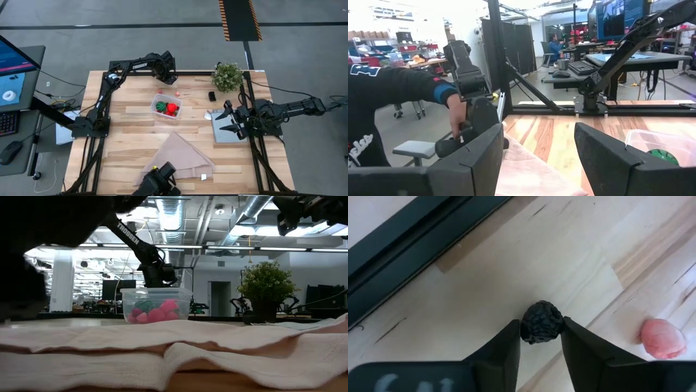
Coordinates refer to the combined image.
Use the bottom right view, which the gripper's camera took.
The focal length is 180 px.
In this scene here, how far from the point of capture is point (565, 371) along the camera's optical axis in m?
0.120

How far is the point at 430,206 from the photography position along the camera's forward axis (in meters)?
0.069

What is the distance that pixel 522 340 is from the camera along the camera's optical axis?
4.11 inches

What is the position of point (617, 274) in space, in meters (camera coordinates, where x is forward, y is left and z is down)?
(0.114, -0.061, -0.014)

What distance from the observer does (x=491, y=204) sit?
74mm

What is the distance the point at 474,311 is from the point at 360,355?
5.4 centimetres

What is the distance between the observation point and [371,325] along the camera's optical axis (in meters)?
0.079

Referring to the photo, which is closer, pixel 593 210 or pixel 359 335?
pixel 359 335

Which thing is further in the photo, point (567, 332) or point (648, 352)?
point (648, 352)

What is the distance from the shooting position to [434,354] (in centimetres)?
9.1

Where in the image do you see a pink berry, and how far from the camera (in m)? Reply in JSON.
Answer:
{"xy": [662, 339], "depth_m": 0.122}

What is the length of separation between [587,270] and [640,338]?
0.252ft

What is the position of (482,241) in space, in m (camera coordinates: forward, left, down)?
(0.085, 0.020, -0.026)

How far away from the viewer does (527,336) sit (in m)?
0.095

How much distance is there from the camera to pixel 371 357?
0.269 ft

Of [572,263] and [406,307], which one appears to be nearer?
[406,307]

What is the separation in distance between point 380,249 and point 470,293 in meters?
0.039

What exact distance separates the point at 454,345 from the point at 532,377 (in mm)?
54
